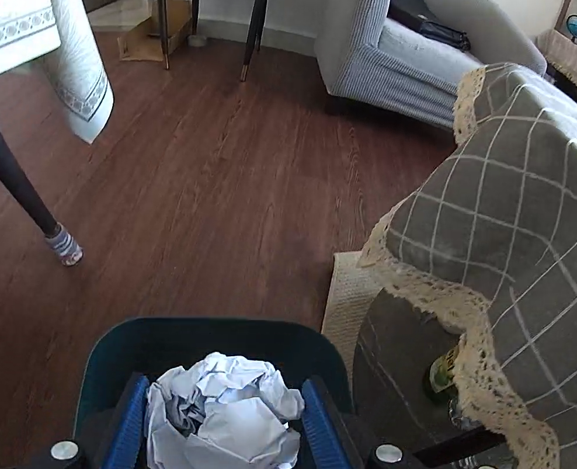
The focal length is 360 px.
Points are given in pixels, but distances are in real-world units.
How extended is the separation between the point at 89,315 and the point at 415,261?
1.750 feet

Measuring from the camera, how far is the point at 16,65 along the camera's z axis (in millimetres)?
247

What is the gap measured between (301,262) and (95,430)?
0.664m

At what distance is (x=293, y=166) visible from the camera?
93.8cm

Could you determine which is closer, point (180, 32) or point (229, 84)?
point (229, 84)

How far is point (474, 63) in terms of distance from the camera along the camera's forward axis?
0.993 m

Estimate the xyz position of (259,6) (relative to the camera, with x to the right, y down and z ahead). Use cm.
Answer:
(-6.1, -78.5, 105.0)

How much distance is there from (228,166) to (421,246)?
0.673m

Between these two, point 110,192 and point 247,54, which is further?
point 247,54

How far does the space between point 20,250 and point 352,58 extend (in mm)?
993

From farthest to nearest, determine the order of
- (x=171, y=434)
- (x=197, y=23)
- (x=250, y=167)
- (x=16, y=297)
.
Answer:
(x=197, y=23) > (x=250, y=167) > (x=16, y=297) > (x=171, y=434)

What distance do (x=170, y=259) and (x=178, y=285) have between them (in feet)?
0.207

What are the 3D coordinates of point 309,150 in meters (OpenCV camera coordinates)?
(0.063, -0.238, 1.005)

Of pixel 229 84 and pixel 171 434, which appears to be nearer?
pixel 171 434

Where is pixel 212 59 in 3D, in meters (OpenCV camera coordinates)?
(-0.280, -0.733, 1.341)

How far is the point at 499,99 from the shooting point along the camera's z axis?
266 millimetres

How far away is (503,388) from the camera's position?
176 mm

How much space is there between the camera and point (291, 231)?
2.558 ft

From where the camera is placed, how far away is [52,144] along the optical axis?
0.825 metres

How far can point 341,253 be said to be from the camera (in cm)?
70.9

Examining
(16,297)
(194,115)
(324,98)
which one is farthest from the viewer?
(324,98)

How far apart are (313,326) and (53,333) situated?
47.0cm

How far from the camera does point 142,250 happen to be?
0.663 m
